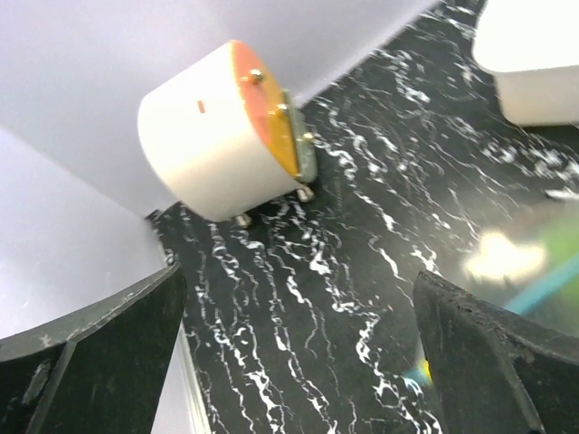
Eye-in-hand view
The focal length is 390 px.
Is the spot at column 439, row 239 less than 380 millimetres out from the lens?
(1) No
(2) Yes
1
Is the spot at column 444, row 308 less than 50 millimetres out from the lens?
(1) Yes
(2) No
2
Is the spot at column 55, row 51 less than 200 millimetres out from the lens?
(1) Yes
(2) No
2
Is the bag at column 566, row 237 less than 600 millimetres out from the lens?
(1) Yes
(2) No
1
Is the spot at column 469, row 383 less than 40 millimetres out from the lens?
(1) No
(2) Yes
1
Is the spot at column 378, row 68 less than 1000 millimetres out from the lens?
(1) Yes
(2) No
1
